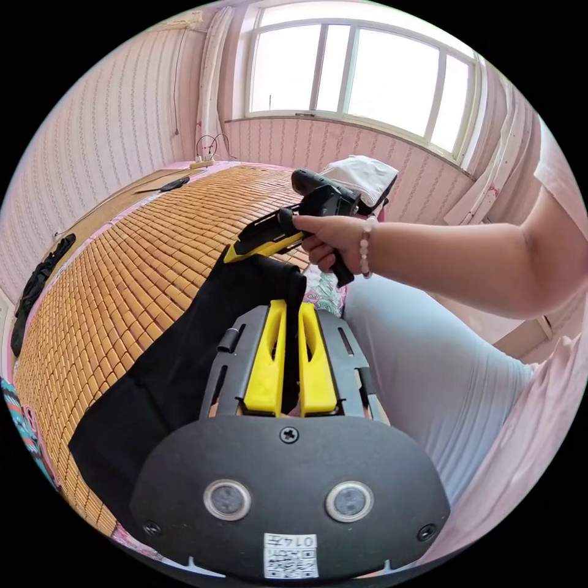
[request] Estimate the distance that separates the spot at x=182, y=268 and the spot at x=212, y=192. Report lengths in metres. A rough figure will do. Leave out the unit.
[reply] 0.46
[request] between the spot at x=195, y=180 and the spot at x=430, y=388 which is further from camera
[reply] spot at x=195, y=180
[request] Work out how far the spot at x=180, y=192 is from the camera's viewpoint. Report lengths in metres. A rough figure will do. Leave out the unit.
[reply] 0.57
